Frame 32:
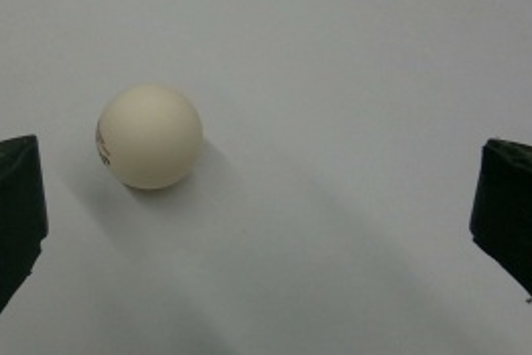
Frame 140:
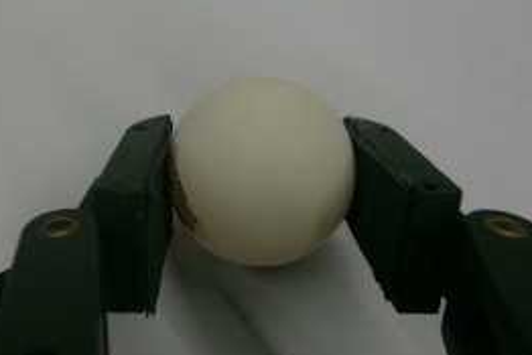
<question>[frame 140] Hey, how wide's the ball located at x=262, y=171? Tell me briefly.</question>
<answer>3.3 centimeters</answer>
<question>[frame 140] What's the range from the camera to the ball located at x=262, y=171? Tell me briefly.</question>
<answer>7.2 centimeters.</answer>
